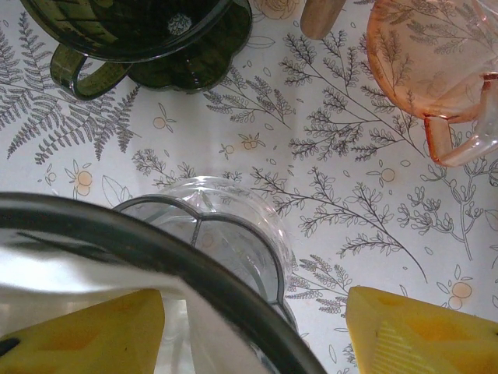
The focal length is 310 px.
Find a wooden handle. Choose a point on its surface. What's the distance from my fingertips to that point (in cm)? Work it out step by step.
Where the fingertips would meet: at (255, 302), depth ≈ 9.3 cm
Wooden handle: at (320, 13), depth ≈ 16.1 cm
Ahead = object depth - fingertip depth = 16.1 - 9.3 = 6.8 cm
Right of the fingertips ≈ 3.6 cm
Down from the fingertips ≈ -12.8 cm
Distance = sqrt(ahead^2 + right^2 + down^2) = sqrt(6.8^2 + 3.6^2 + (-12.8)^2) = 14.9 cm
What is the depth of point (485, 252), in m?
0.20
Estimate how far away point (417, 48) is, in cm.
19.8
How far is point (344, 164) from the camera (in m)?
0.20
